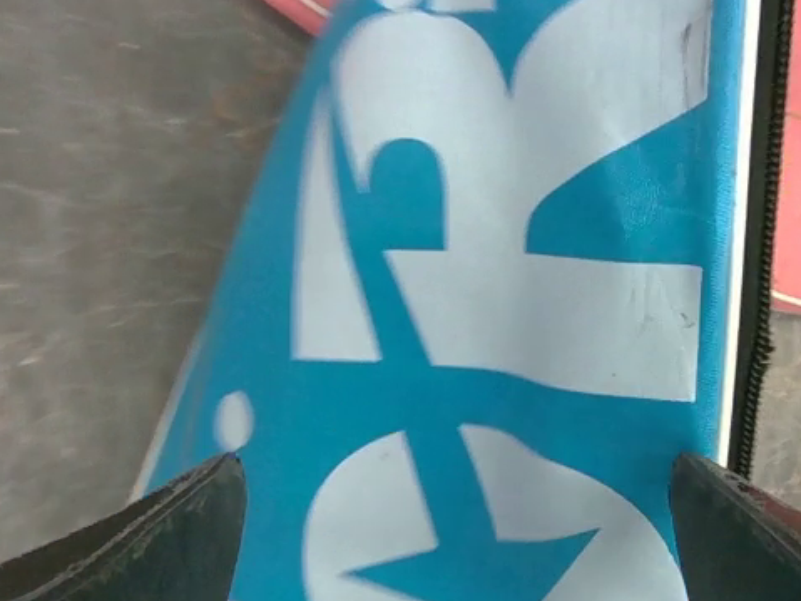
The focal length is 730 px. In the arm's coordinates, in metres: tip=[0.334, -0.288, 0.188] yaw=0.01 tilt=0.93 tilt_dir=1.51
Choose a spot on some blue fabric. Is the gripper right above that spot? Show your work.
Blue fabric: at (454, 377)
Going straight down, the gripper lands at: (450, 464)
Offset right in the image ~ 0.000 m
Offset up in the image ~ 0.020 m
Image right, in the arm's axes = (cos(yaw), sin(yaw)) = (cos(0.01), sin(0.01)) = (1.000, 0.010)
Image up, in the arm's axes = (-sin(yaw), cos(yaw)) = (-0.010, 1.000)
Move = offset right * image right + offset up * image up = 0.000 * (1.000, 0.010) + 0.020 * (-0.010, 1.000) = (0.000, 0.020) m
New position = tip + move = (0.334, -0.288) + (0.000, 0.020) = (0.334, -0.268) m
Distance to move = sqrt(0.000**2 + 0.020**2) = 0.02000 m
Lined up (within 0.02 m)? 0.02000 >= 0.02, so no
